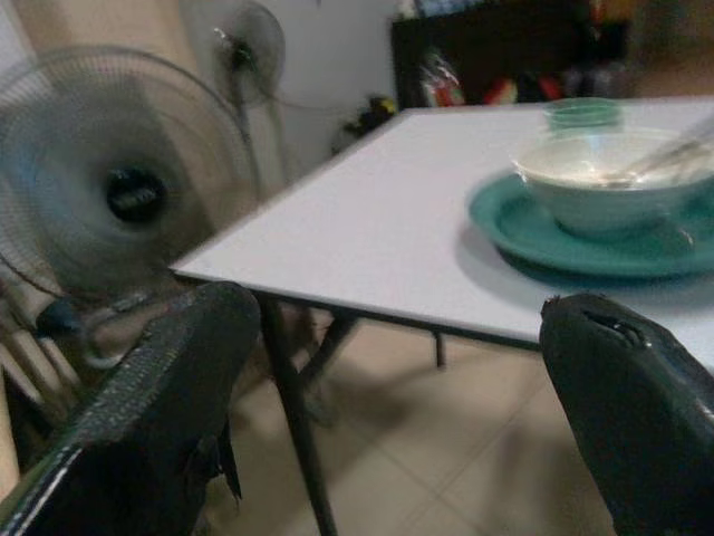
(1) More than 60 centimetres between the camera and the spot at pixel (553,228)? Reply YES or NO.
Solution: NO
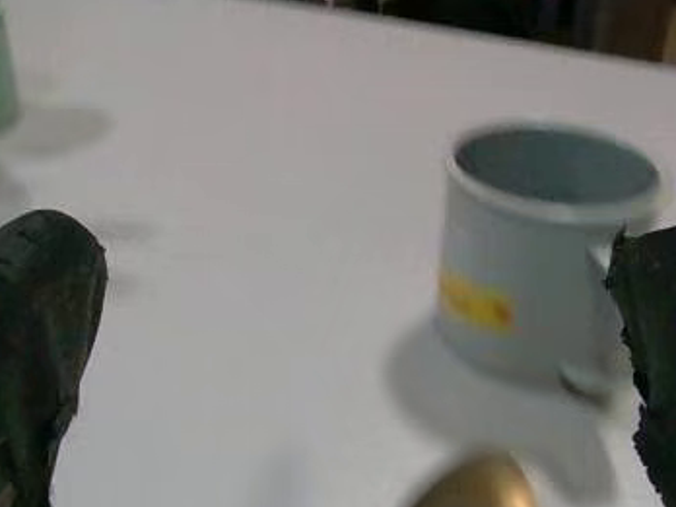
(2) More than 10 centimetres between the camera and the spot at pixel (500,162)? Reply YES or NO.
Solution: YES
